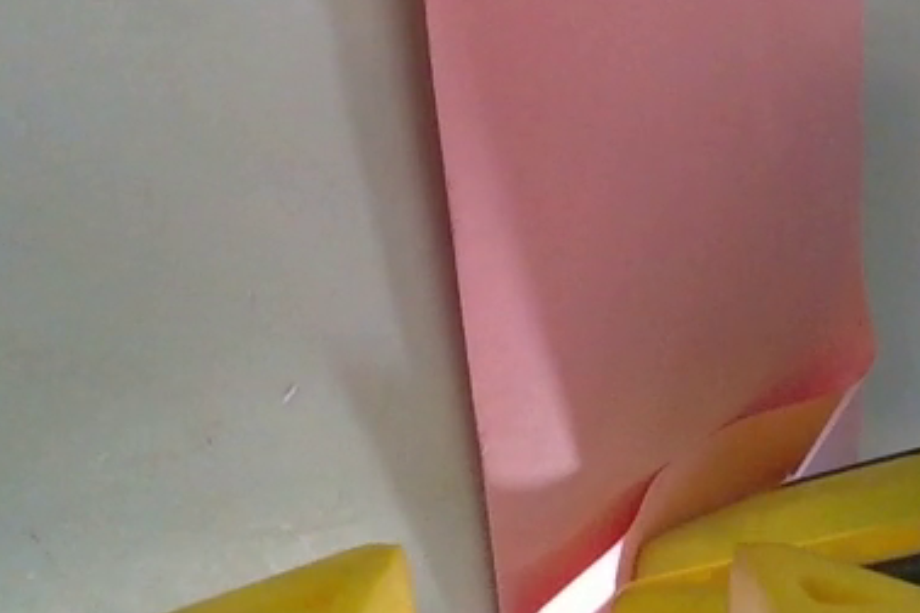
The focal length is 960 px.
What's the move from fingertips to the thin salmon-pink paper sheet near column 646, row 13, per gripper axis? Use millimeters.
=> right by 12, up by 40, forward by 76
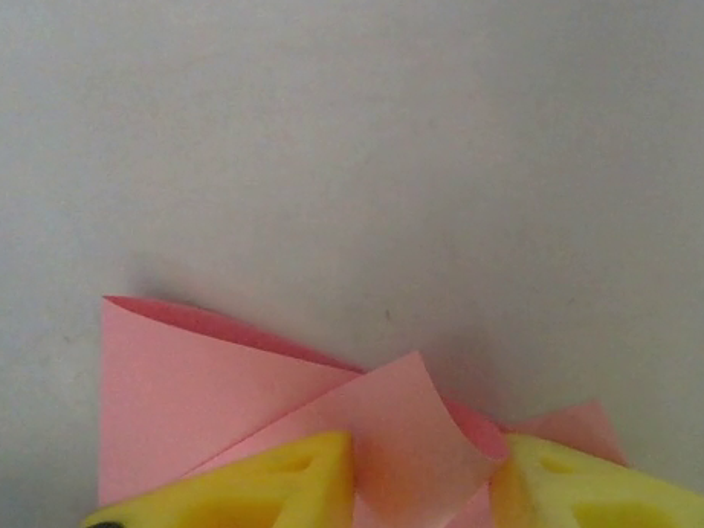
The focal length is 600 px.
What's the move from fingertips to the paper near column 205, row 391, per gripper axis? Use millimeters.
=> left by 36, up by 8, forward by 6
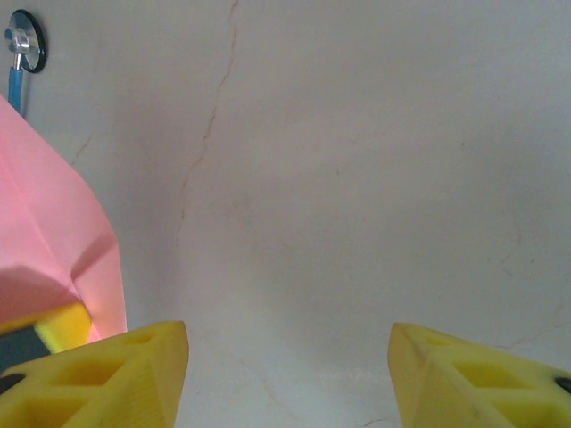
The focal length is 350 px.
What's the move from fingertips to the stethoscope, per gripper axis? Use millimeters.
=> left by 206, up by 73, forward by 233
